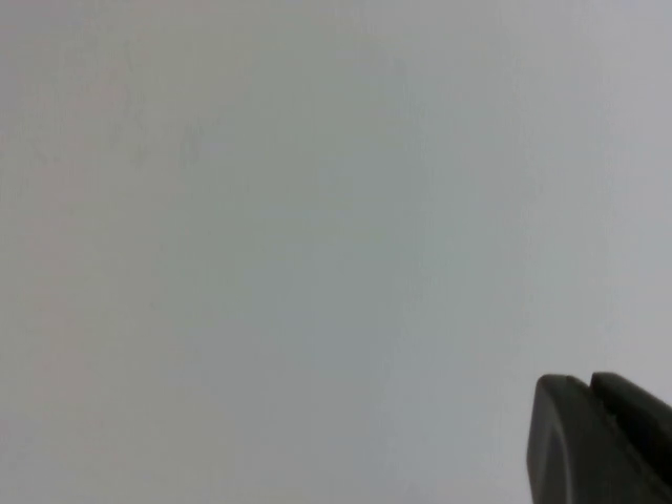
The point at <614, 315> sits 20.8 inches from the camera.
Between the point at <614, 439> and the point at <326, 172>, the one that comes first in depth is the point at <614, 439>.
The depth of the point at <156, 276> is 19.9 inches.
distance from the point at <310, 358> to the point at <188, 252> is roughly 5.1 inches
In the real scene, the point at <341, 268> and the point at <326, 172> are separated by 3.1 inches, point to point.
